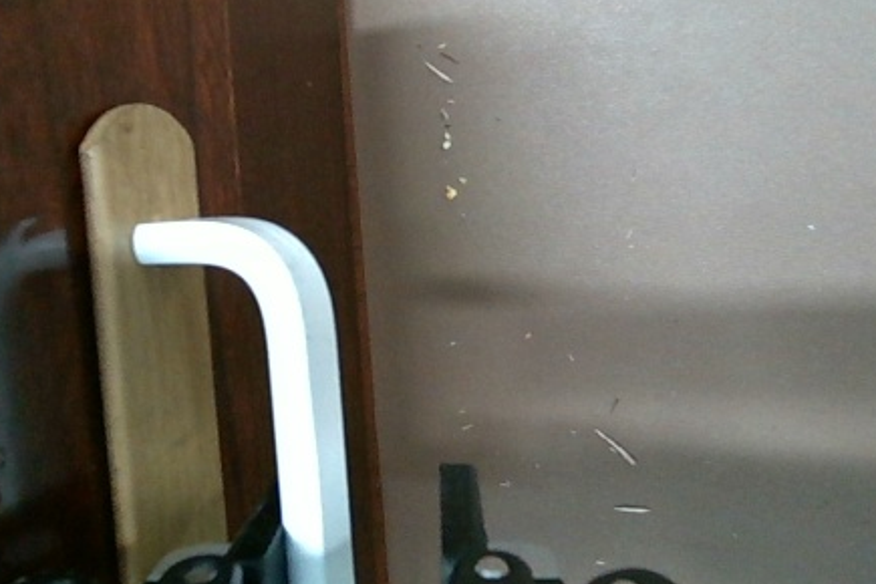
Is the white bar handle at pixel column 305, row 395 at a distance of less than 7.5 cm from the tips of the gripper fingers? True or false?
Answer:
true
